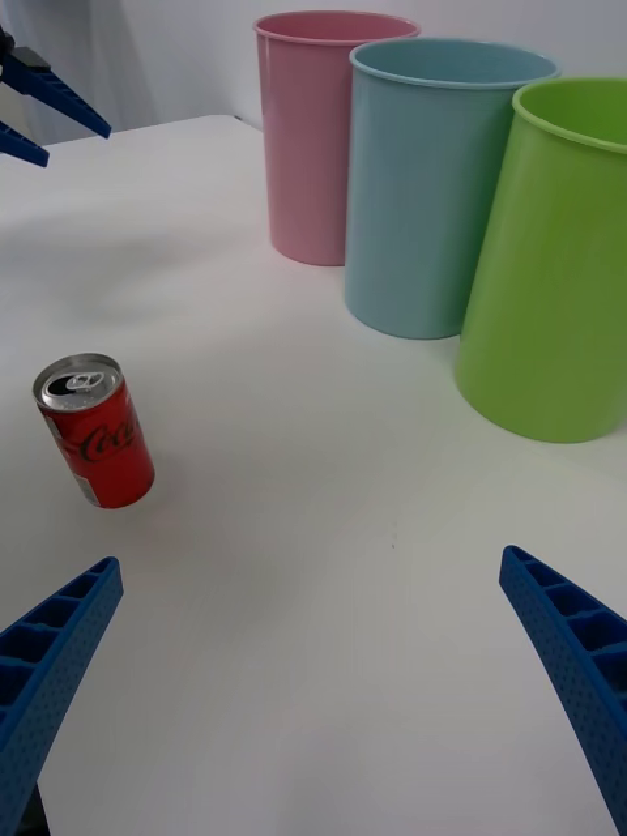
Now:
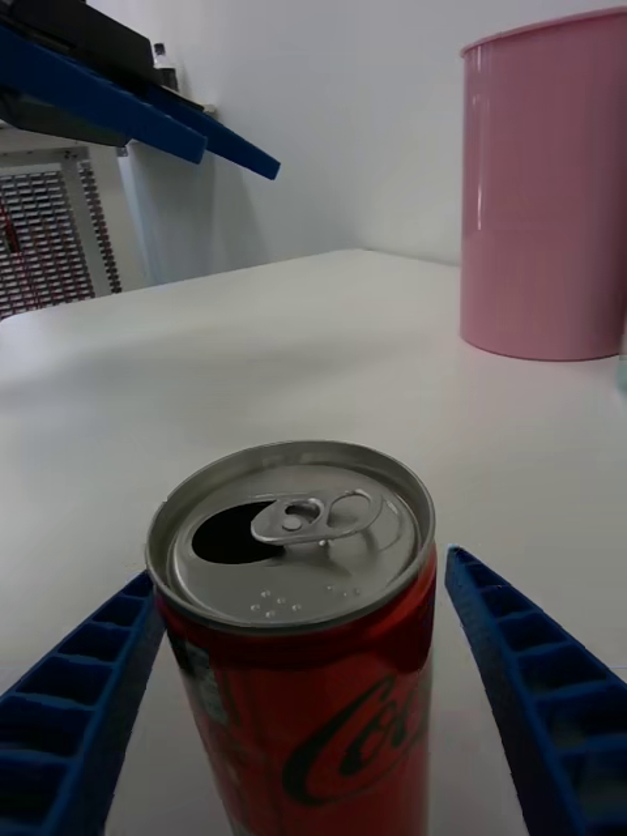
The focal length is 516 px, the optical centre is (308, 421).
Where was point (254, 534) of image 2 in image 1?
[67, 386]
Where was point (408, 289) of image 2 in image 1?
[251, 178]
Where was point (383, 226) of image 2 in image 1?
[249, 96]
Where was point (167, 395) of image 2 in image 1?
[50, 279]
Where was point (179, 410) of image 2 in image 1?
[59, 293]
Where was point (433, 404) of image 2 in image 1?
[226, 296]
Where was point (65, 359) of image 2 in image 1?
out of view
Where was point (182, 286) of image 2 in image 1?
[59, 152]
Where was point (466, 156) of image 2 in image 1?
[262, 107]
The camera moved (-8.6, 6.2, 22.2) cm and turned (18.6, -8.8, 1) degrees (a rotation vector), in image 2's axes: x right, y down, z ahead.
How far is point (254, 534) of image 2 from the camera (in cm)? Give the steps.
Same point in image 1: (67, 386)
Lens distortion: small
With the camera's turn undone = (67, 386) rotated by (-18.6, 8.8, -1) degrees = (153, 557)
Parallax in x = 153 - 254 = -101 px
Pixels from centre = 153 - 308 = -155 px
Depth = (focal length * move right - pixels from centre * move ahead) / parallax = (516 * (-8.6) - (-155) * 22.2) / (-101) = (-4437.6 - (-3441)) / (-101) = -996.6 / (-101) = 9.9 cm
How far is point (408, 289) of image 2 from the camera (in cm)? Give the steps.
Same point in image 1: (251, 178)
Lens distortion: small
With the camera's turn undone = (251, 178) rotated by (-18.6, 8.8, -1) degrees = (330, 362)
Parallax in x = 330 - 408 = -78 px
Pixels from centre = 330 - 308 = 22 px
Depth = (focal length * move right - pixels from centre * move ahead) / parallax = (516 * (-8.6) - 22 * 22.2) / (-78) = (-4437.6 - 488.4) / (-78) = -4926 / (-78) = 63.2 cm
